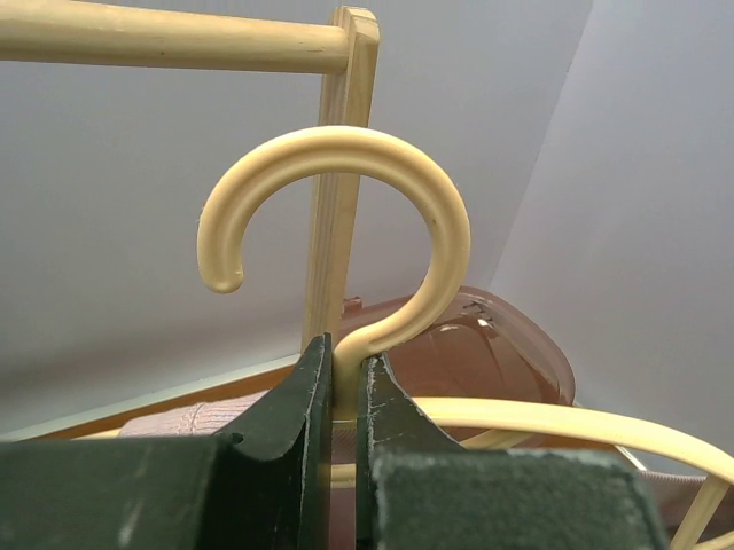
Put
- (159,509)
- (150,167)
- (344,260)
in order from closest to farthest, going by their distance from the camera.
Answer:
(159,509)
(344,260)
(150,167)

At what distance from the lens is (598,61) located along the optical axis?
0.736m

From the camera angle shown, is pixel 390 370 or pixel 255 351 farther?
pixel 255 351

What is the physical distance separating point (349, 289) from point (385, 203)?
0.175 meters

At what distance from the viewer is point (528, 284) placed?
957 mm

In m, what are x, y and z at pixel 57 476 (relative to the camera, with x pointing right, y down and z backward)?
(-0.023, 0.014, -0.032)

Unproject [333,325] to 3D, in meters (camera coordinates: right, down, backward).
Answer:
(-0.037, 0.043, -0.404)

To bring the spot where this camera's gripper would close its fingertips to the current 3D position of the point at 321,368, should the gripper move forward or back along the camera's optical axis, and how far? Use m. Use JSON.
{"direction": "back", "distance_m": 0.032}

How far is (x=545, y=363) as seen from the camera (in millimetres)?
780

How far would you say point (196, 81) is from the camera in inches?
20.06

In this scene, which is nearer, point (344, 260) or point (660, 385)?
point (344, 260)

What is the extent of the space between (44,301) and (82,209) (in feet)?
0.461

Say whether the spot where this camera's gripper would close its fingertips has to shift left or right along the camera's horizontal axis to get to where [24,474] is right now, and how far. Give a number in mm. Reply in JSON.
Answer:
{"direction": "left", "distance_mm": 18}

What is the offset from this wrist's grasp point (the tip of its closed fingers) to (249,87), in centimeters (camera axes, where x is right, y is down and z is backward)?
(-14.4, -25.7, -39.3)

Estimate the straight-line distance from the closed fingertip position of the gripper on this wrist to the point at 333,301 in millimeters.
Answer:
241

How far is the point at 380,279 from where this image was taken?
2.777ft

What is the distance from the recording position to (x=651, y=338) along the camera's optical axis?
0.741m

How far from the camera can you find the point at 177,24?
233mm

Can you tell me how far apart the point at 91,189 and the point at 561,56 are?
74.7cm

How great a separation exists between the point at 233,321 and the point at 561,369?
547mm

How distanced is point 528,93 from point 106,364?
2.658 feet

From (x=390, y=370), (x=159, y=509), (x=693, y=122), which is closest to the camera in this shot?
(x=159, y=509)

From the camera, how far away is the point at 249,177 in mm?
96

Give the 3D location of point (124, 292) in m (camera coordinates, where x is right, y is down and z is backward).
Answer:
(-0.345, 0.019, -0.612)

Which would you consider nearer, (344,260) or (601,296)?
(344,260)

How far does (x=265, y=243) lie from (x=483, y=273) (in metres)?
0.525

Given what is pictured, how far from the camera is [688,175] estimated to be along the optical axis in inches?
25.60
